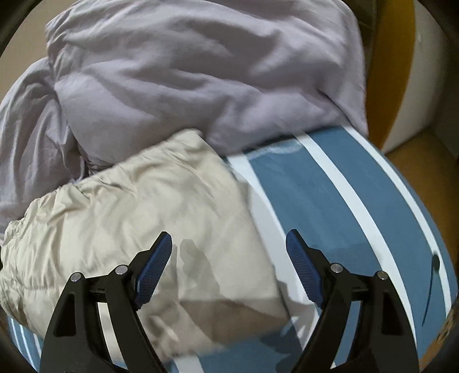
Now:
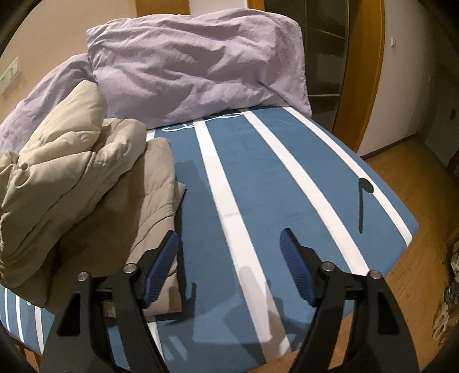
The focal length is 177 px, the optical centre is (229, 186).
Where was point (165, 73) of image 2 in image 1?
[176, 76]
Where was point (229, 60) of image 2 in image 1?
[288, 56]
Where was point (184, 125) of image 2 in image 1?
hidden
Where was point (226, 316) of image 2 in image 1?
out of view
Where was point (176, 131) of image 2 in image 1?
hidden
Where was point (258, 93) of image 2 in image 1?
[322, 112]
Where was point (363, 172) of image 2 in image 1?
[434, 242]
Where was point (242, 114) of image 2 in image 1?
[302, 144]
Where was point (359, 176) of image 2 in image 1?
[431, 251]
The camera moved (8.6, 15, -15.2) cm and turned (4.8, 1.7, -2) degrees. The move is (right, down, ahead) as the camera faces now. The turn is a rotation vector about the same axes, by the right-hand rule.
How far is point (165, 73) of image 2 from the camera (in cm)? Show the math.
In image 1: (176, 76)
Lens distortion: too large to triangulate
Estimated depth ≈ 34.0 cm
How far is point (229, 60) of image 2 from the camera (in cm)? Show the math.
In image 1: (288, 56)
Lens distortion: too large to triangulate
Estimated depth ≈ 36.7 cm
